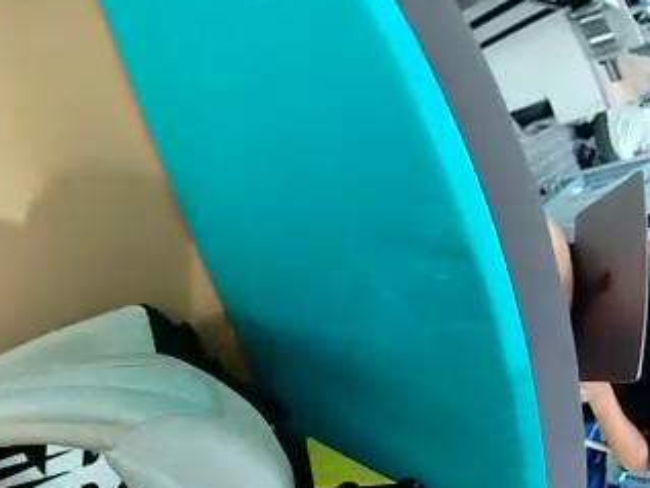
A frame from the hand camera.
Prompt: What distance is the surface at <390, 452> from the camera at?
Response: 127 mm.

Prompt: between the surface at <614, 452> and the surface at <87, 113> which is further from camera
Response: The surface at <614, 452>.

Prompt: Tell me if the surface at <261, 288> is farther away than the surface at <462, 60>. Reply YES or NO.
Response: NO.

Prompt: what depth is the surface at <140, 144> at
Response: 174 mm.

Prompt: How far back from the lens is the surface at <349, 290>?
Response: 114 mm.

